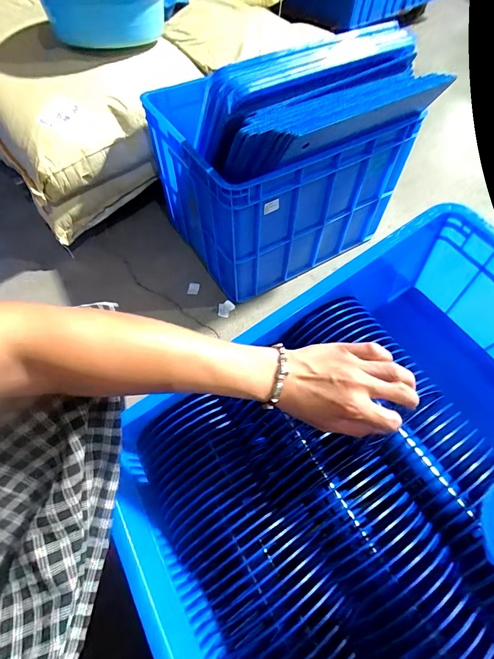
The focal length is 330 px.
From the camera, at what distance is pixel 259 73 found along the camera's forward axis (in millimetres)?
619

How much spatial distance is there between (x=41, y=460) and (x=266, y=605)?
13.33 inches

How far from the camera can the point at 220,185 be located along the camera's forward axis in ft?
2.269

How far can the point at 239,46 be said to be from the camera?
1.098 metres

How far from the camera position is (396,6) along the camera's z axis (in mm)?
1877

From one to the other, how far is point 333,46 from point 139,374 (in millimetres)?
798

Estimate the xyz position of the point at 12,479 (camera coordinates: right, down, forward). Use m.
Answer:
(-0.236, 0.151, 0.336)

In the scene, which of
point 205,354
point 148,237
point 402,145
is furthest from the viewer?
point 148,237

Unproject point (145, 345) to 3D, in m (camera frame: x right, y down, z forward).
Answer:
(-0.094, 0.015, 0.308)

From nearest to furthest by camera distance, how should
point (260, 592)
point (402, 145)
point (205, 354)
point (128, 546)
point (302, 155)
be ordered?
1. point (205, 354)
2. point (128, 546)
3. point (260, 592)
4. point (302, 155)
5. point (402, 145)

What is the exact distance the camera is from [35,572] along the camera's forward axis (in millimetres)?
310

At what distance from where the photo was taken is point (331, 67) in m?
0.683

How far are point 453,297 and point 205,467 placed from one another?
1.608 ft

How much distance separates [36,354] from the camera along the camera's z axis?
266 mm

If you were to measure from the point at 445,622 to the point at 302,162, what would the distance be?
76.7 centimetres

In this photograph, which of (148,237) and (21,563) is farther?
(148,237)

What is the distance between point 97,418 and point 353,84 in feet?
2.605

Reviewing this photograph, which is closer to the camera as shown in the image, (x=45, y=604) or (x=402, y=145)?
(x=45, y=604)

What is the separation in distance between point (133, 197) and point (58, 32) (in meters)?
0.783

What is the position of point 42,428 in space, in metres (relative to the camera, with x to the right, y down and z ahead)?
(-0.203, 0.098, 0.332)

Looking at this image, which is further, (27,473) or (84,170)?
(84,170)

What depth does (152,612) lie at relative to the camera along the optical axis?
0.352m

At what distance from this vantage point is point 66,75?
3.096 ft
